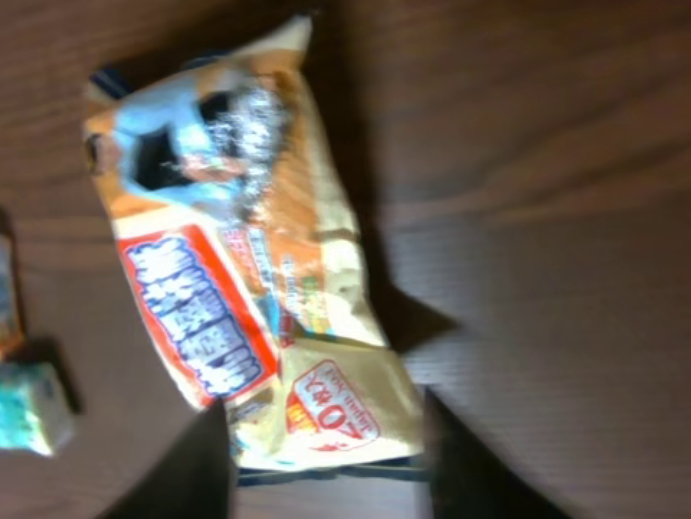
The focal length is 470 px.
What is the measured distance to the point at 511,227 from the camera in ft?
0.67

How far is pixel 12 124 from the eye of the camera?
227 millimetres

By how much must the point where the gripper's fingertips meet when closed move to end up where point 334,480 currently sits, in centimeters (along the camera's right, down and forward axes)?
(0.0, 9.8, 18.6)

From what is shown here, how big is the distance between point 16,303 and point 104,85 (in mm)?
157

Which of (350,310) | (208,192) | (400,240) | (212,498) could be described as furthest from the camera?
(400,240)

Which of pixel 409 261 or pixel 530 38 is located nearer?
pixel 530 38

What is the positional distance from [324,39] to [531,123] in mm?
89

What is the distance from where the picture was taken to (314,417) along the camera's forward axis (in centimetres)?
18.6

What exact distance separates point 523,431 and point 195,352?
16.9cm

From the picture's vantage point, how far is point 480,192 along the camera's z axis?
20.2cm

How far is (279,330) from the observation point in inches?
7.28

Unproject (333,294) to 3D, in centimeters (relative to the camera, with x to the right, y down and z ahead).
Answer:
(-0.5, 1.4, 18.1)

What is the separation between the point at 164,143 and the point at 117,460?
0.25 metres

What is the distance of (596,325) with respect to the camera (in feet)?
0.71

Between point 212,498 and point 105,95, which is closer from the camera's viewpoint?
point 212,498

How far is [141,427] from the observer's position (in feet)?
0.96

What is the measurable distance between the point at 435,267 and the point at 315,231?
71 millimetres

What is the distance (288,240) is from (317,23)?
89 millimetres

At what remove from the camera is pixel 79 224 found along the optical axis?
0.24 metres

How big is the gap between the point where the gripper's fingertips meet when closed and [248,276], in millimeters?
93

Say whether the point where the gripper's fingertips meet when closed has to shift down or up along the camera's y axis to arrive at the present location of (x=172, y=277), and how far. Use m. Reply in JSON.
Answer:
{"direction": "up", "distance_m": 0.027}

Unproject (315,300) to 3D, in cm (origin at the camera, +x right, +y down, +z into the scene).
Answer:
(-1.2, 1.6, 18.1)

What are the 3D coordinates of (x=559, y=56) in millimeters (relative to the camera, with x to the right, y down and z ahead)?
(79, -75, 178)

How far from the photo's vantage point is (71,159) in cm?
22.9

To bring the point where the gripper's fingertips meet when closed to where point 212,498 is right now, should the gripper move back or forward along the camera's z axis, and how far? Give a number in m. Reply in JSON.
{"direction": "back", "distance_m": 0.028}

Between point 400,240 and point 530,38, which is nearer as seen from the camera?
point 530,38

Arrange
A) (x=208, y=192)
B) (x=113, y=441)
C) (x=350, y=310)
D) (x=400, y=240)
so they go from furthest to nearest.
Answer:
(x=113, y=441)
(x=400, y=240)
(x=350, y=310)
(x=208, y=192)
